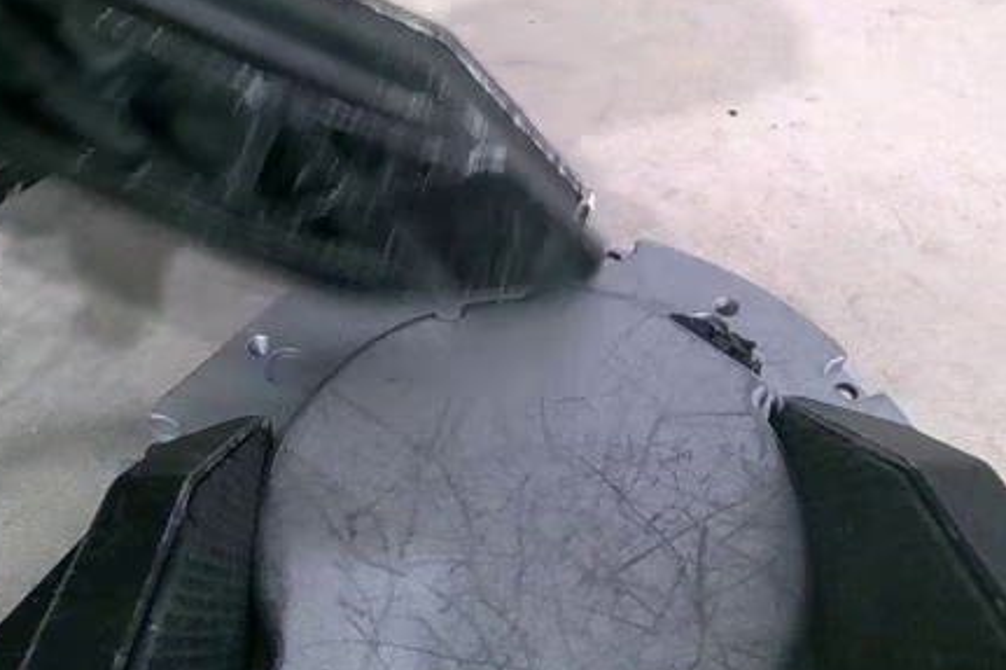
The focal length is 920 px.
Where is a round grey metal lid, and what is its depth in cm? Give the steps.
Location: (531, 535)
Edge pixels: (261, 582), (802, 546)
Size in pixels = √((802 − 261)² + (582 − 546)²) = 542 px
True size ≈ 5.4 cm
Distance from the camera = focal length × true size / size in pixels = 920 × 5.4 / 542 = 9.2 cm
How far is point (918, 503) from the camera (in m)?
0.073
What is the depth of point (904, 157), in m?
0.163
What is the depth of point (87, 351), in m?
0.141
